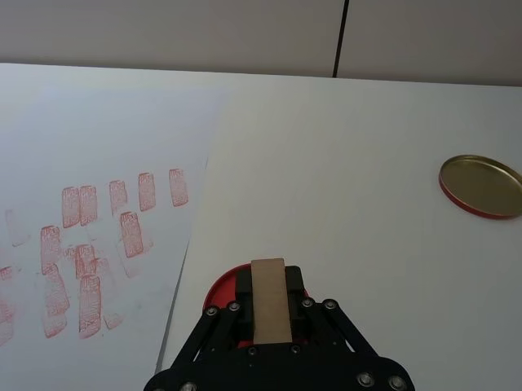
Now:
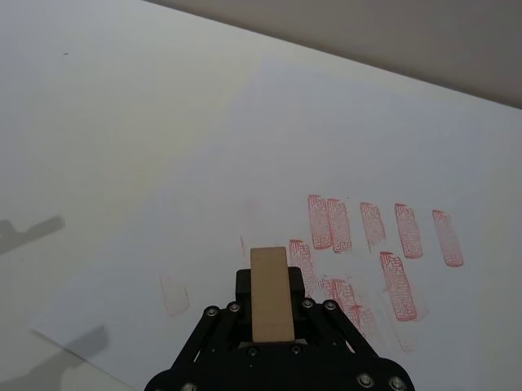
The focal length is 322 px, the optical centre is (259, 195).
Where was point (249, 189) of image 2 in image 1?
[8, 200]
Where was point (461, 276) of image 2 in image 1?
[184, 211]
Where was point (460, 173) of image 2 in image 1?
[197, 136]
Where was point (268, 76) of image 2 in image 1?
[37, 103]
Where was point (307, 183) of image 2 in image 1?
[64, 180]
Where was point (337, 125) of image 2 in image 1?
[96, 127]
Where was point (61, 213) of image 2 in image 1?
out of view
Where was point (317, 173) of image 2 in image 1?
[74, 170]
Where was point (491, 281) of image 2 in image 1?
[208, 207]
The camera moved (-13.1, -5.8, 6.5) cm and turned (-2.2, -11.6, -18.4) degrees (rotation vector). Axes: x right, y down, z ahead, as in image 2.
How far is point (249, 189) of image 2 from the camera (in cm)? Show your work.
Same point in image 1: (8, 200)
Lens distortion: small
Corrected for the turn = (8, 200) rotated by (2.2, 11.6, 18.4) degrees = (109, 127)
Parallax in x = 109 − 249 = -140 px
Pixels from centre = 109 − 259 = -150 px
Depth = (focal length × move right − pixels from centre × move ahead) / parallax = (322 × (-13.1) − (-150) × 6.5) / (-140) = (-4218.2 − (-975)) / (-140) = -3243.2 / (-140) = 23.2 cm
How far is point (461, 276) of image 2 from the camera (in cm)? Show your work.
Same point in image 1: (184, 211)
Lens distortion: small
Corrected for the turn = (184, 211) rotated by (2.2, 11.6, 18.4) degrees = (250, 185)
Parallax in x = 250 − 461 = -211 px
Pixels from centre = 250 − 259 = -9 px
Depth = (focal length × move right − pixels from centre × move ahead) / parallax = (322 × (-13.1) − (-9) × 6.5) / (-211) = (-4218.2 − (-58.5)) / (-211) = -4159.7 / (-211) = 19.7 cm
